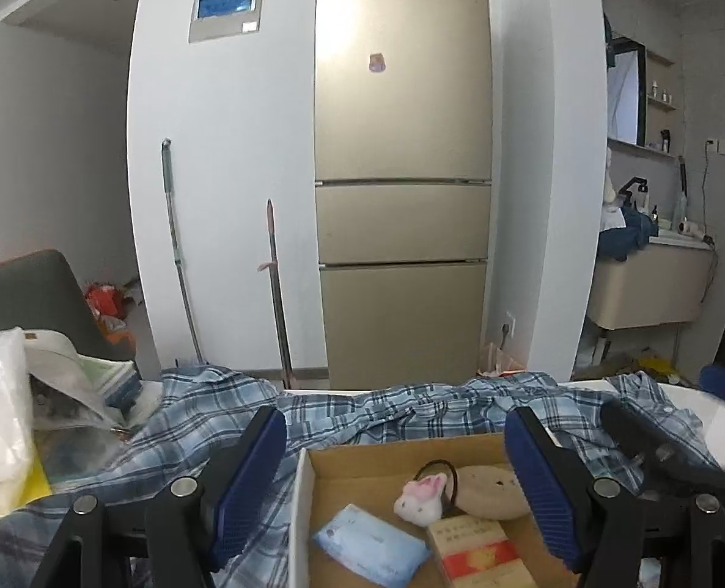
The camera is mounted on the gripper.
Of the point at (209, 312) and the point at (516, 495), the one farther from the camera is the point at (209, 312).
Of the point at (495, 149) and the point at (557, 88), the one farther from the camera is the point at (495, 149).
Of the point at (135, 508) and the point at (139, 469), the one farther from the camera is the point at (139, 469).
